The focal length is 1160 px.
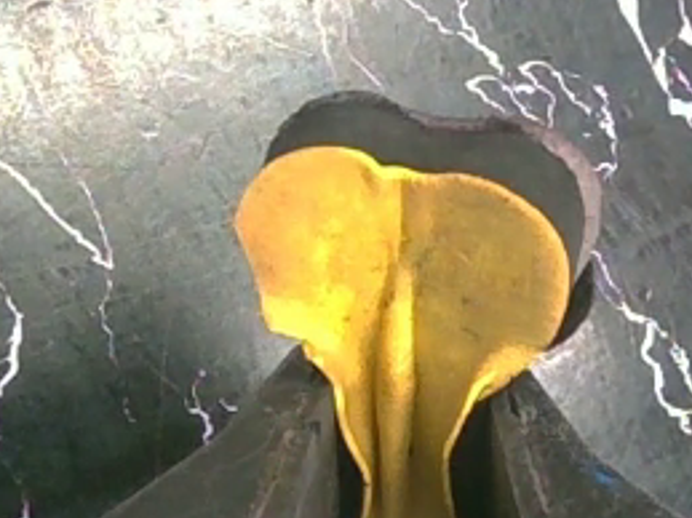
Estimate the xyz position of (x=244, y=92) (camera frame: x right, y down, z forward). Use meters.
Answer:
(-0.019, -0.033, 0.227)

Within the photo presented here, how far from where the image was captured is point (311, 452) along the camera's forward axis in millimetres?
113

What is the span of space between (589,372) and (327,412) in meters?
0.14

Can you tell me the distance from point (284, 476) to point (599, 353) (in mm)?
160

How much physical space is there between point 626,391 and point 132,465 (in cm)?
10.7

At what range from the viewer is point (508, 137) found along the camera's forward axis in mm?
117

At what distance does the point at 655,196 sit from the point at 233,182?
0.10m

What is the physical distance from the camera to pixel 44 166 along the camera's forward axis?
0.21 meters

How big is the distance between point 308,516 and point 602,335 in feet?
0.50

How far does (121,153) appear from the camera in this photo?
0.719ft

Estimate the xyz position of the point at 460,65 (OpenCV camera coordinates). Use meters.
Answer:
(0.025, -0.041, 0.241)

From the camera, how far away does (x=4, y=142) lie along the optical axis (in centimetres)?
21.3

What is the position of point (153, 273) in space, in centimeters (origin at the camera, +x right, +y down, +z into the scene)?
(-3.6, 0.3, 22.0)

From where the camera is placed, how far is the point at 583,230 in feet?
0.38

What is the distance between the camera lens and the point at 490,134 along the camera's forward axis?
0.12 metres

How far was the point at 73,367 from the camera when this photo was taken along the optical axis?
216mm

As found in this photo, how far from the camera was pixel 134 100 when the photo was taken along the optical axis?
0.722ft

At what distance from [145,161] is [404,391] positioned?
11.4 centimetres
